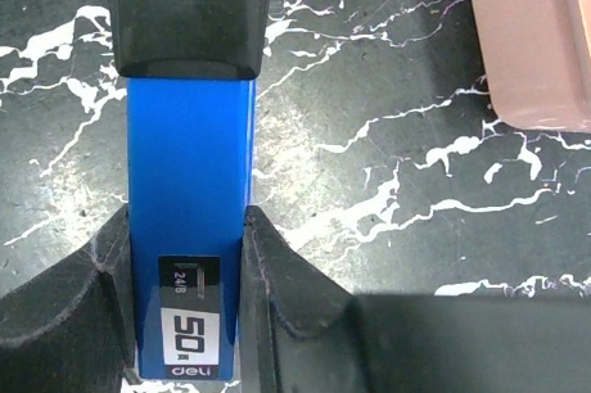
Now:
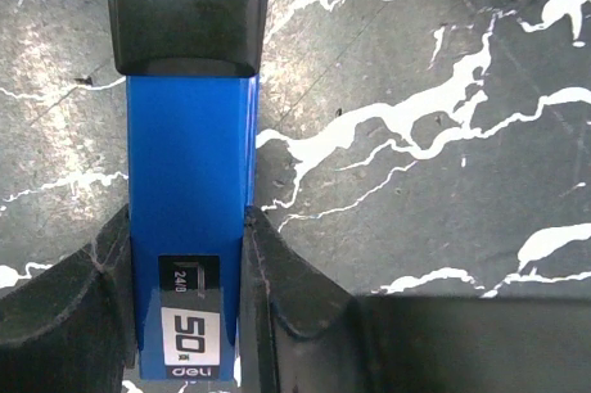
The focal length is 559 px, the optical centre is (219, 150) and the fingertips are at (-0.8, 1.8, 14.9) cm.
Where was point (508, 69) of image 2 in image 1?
[410, 190]
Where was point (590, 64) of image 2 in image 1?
[457, 187]
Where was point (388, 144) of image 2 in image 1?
[344, 233]
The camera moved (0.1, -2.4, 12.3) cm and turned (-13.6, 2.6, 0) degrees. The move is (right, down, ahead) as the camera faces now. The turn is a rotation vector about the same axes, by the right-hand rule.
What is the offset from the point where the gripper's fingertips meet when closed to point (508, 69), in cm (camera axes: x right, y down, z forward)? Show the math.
Match in image 1: (410, 190)
Lens distortion: small
Corrected for the turn = (410, 190) rotated by (13.6, -2.6, 0) degrees = (384, 57)
Parallax in x = 384 − 508 = -124 px
Pixels from centre = 384 − 219 = 165 px
Depth = (focal length × move right − pixels from centre × move ahead) / parallax = (559 × 0.1 − 165 × 12.3) / (-124) = (55.9 − 2029.5) / (-124) = -1973.6 / (-124) = 15.9 cm
Right of the camera = (x − centre x) × depth / focal length = (508 − 219) × 15.9 / 559 = 8.2 cm
Down from the camera = (y − centre y) × depth / focal length = (69 − 150) × 15.9 / 559 = -2.3 cm
Offset = (right, down, depth) − fingertips = (8.2, -2.3, 15.9) − (-0.8, 1.8, 14.9) = (9.0, -4.1, 1.0) cm
Between the fingers? no
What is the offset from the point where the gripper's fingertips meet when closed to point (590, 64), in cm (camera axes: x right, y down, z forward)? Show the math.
Match in image 1: (457, 187)
Lens distortion: small
Corrected for the turn = (457, 187) rotated by (13.6, -2.6, 0) degrees = (430, 54)
Parallax in x = 430 − 590 = -160 px
Pixels from centre = 430 − 219 = 211 px
Depth = (focal length × move right − pixels from centre × move ahead) / parallax = (559 × 0.1 − 211 × 12.3) / (-160) = (55.9 − 2595.3) / (-160) = -2539.4 / (-160) = 15.9 cm
Right of the camera ≈ 10.7 cm
Down from the camera ≈ -2.5 cm
Offset = (right, down, depth) − fingertips = (10.7, -2.5, 15.9) − (-0.8, 1.8, 14.9) = (11.5, -4.3, 1.0) cm
Between the fingers? no
